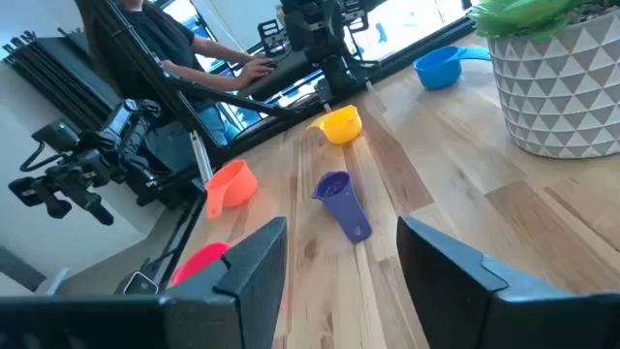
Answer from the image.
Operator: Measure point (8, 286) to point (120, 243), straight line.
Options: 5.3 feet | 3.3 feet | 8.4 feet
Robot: 3.3 feet
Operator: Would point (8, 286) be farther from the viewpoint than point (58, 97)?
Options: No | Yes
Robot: Yes
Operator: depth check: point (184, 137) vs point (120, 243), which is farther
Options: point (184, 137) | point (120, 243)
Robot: point (120, 243)
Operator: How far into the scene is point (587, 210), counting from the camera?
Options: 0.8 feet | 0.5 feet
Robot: 0.8 feet
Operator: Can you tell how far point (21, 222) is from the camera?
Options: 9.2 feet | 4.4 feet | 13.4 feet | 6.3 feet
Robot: 9.2 feet
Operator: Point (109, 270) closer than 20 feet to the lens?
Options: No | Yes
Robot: Yes
